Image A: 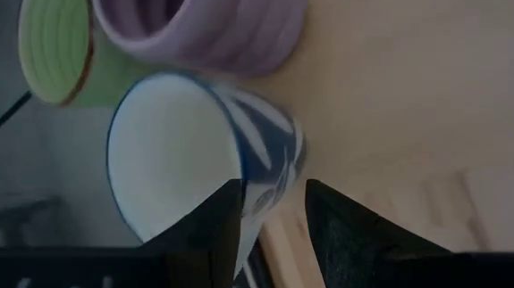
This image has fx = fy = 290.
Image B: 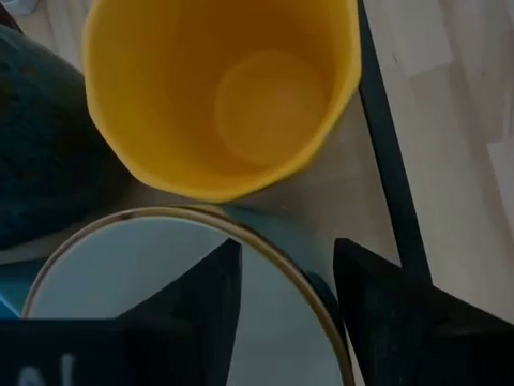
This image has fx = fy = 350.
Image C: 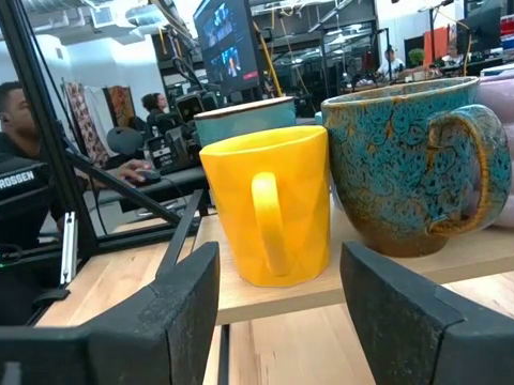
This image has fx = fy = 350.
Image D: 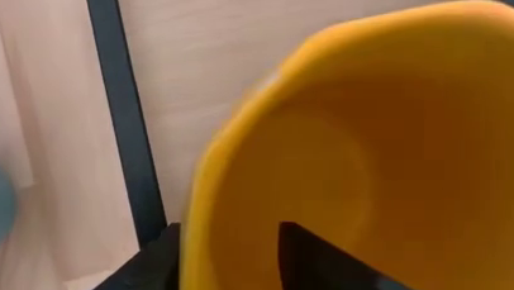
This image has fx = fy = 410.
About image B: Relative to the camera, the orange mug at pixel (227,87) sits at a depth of 0.20 meters.
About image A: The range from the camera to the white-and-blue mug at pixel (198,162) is 0.13 meters.
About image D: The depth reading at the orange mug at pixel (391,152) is 0.15 meters.
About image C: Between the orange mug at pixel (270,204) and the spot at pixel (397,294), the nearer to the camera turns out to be the spot at pixel (397,294).
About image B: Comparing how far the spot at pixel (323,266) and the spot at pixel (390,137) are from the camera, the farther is the spot at pixel (323,266).
